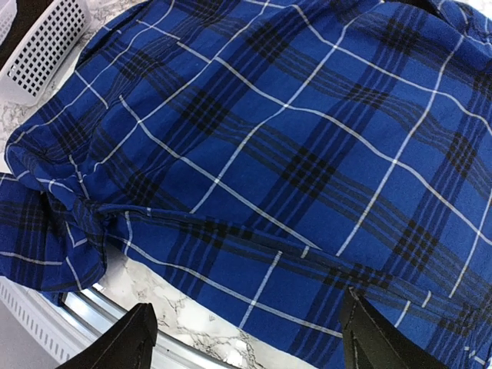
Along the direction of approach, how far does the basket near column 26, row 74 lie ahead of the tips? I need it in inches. 10.6 in
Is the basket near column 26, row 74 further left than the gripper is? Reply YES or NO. YES
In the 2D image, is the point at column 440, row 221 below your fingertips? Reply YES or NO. NO
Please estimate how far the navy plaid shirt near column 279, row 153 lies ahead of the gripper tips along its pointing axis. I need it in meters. 0.162 m
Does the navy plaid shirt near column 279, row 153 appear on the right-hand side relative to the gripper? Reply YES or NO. YES
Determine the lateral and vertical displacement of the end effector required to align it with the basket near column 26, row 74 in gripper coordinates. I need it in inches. 12.7 in left, then 4.2 in up
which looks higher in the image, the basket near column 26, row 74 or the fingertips the basket near column 26, row 74
